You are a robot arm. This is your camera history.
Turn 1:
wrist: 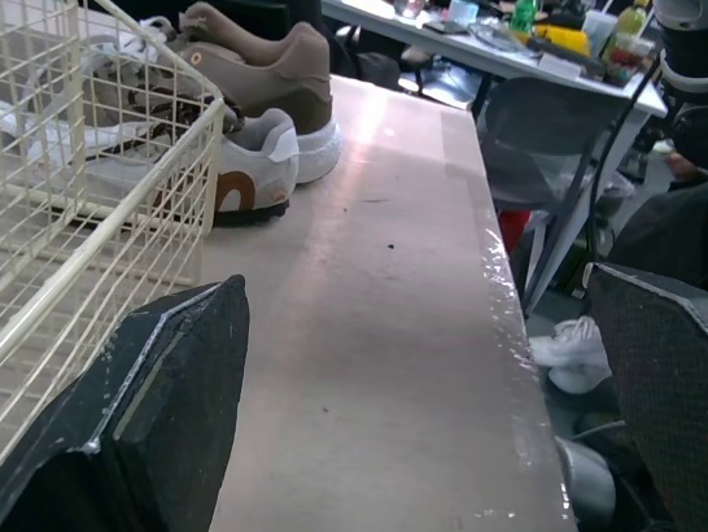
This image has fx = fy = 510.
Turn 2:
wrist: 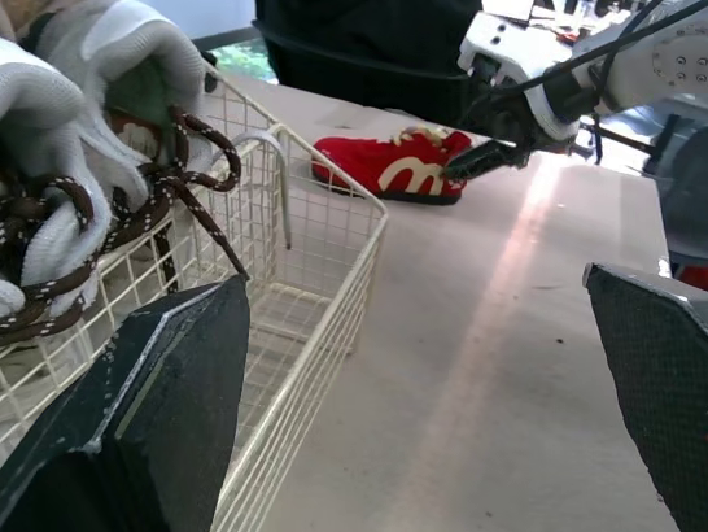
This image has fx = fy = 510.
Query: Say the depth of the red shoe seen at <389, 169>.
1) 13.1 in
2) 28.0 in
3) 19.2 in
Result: 3) 19.2 in
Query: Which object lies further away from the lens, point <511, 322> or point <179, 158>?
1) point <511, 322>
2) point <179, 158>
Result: 1) point <511, 322>
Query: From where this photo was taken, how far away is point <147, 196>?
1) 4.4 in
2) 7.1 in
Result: 2) 7.1 in
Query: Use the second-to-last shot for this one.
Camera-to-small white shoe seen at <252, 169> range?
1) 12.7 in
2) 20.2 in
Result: 1) 12.7 in
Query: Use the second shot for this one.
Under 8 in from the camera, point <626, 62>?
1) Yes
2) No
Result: 2) No
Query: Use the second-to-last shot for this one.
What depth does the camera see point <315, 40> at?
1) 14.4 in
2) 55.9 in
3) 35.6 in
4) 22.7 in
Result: 1) 14.4 in
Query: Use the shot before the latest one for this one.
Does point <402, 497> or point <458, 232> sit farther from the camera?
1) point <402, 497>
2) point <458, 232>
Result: 2) point <458, 232>
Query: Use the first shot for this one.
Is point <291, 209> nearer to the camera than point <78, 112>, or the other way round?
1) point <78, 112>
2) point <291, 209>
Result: 1) point <78, 112>
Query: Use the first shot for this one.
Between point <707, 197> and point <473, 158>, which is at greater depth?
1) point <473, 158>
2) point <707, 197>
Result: 2) point <707, 197>
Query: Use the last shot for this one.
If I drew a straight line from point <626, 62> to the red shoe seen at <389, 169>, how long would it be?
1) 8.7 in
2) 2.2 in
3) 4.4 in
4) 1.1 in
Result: 1) 8.7 in
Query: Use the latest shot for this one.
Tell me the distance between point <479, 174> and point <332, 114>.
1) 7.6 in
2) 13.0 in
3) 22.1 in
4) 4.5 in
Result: 2) 13.0 in
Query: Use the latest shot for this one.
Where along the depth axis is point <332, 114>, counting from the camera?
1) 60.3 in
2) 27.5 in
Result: 2) 27.5 in
